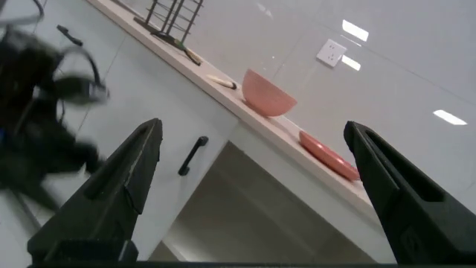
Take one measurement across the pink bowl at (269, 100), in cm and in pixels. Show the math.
Actual size ~ 11.9 cm
Opposite edges: (243, 82), (285, 112)
Apparent size = sqrt((285 - 243)**2 + (112 - 82)**2) = 52 px
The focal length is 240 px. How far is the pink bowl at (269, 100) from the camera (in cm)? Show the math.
Depth = focal length * actual size / apparent size = 240 * 11.9 / 52 = 54.9 cm
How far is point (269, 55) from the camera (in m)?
1.064
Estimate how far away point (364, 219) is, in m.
0.394
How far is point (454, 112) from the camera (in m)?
0.810
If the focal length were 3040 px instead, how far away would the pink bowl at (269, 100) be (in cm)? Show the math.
Depth = focal length * actual size / apparent size = 3040 * 11.9 / 52 = 695.7 cm
